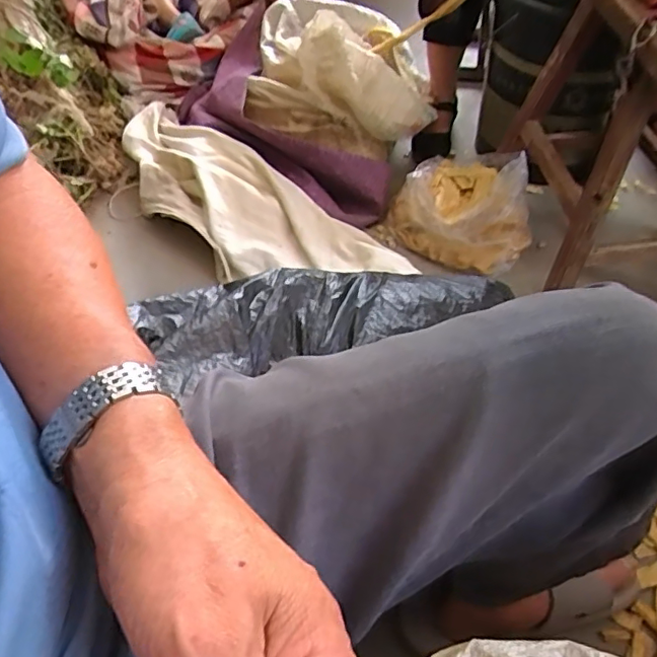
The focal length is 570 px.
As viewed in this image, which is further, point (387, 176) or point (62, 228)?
point (387, 176)

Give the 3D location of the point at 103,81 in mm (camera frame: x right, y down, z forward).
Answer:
(-530, -582, 1356)

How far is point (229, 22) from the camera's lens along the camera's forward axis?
1472 mm

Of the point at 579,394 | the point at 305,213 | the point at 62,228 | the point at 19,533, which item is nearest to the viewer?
the point at 19,533

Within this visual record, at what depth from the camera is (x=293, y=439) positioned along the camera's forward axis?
12.55 inches

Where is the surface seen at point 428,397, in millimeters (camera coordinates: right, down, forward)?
(55, 38, 318)

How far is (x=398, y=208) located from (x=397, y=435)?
2.719 feet

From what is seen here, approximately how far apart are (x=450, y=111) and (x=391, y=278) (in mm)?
728

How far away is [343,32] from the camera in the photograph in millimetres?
1171

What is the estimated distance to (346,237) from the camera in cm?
103.0

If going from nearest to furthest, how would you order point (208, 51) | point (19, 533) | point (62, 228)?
point (19, 533) < point (62, 228) < point (208, 51)

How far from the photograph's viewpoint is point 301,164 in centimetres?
112.8

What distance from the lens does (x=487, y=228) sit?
102.9 centimetres

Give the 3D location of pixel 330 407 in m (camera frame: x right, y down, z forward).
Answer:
(0.001, 0.044, 0.323)

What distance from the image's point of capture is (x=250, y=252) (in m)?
0.995

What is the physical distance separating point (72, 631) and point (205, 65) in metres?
1.444

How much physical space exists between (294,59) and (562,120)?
536mm

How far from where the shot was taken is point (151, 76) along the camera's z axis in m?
1.366

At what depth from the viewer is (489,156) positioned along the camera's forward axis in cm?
111.9

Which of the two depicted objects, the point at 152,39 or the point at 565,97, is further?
the point at 152,39

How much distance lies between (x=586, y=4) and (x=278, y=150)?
1.873 feet

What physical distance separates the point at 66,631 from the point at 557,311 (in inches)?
11.16

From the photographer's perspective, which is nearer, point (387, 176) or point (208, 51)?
point (387, 176)
